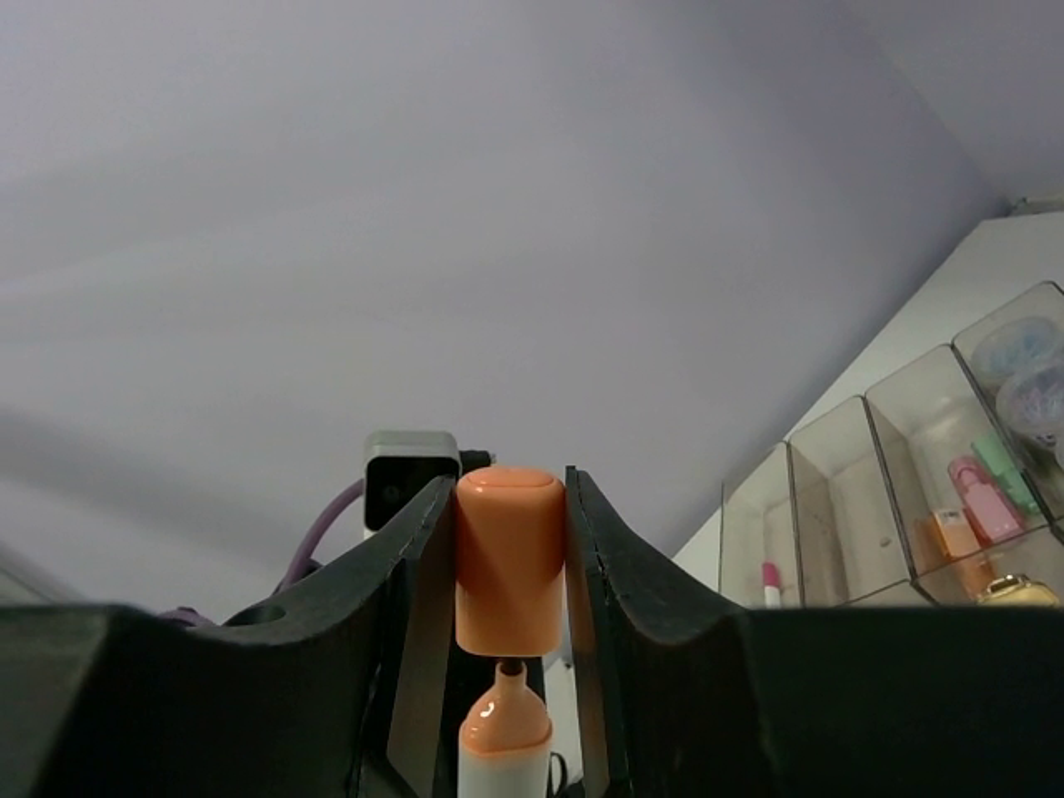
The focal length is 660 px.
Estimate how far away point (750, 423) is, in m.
0.75
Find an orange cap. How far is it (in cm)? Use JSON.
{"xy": [511, 507], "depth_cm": 13.0}
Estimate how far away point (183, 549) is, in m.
0.70
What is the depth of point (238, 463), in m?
0.69
